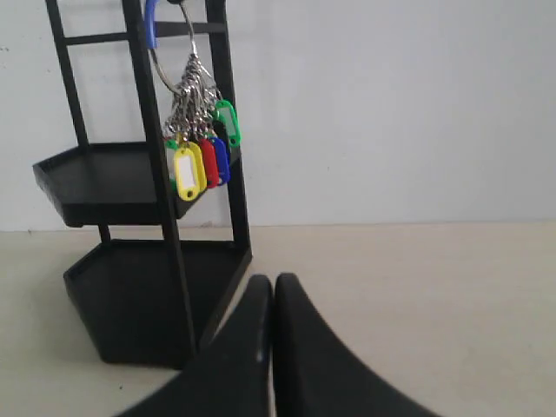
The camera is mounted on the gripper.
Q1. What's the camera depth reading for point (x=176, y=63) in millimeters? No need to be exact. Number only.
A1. 657

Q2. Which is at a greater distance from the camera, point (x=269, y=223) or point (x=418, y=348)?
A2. point (x=269, y=223)

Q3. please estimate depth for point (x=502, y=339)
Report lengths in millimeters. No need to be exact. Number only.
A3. 433

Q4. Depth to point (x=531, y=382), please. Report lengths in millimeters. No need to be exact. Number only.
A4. 378

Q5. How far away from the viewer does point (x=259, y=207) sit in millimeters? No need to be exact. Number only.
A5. 730

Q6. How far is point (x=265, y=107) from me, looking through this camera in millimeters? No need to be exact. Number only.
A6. 662

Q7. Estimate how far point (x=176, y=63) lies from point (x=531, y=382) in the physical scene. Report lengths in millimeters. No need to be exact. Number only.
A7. 592

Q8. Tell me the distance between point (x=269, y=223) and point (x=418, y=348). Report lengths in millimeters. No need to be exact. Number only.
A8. 360

